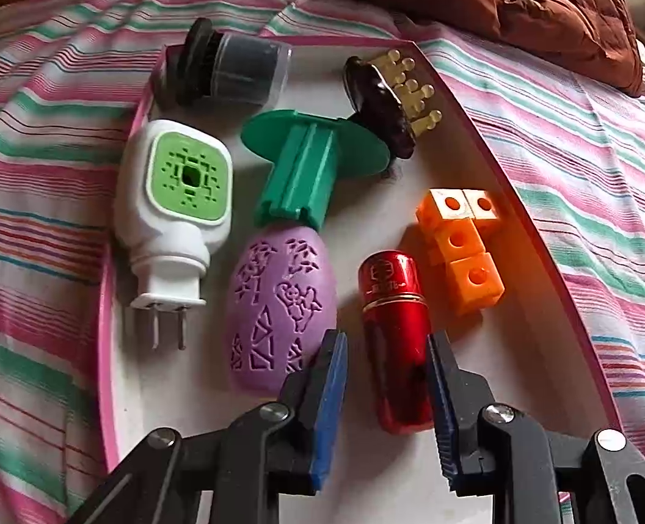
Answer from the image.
the spot at pixel (286,98) depth value: 23.1 centimeters
the spot at pixel (244,157) to the spot at pixel (507,165) straight line: 17.0 centimeters
the spot at pixel (507,165) behind the spot at pixel (338,226) (depth): 4.3 centimeters
lens-to-spot at pixel (244,157) distance: 19.9 centimeters
the spot at pixel (229,460) distance to camera: 6.8 centimeters
front-most of the spot at pixel (511,98), the spot at pixel (85,131): The spot at pixel (85,131)
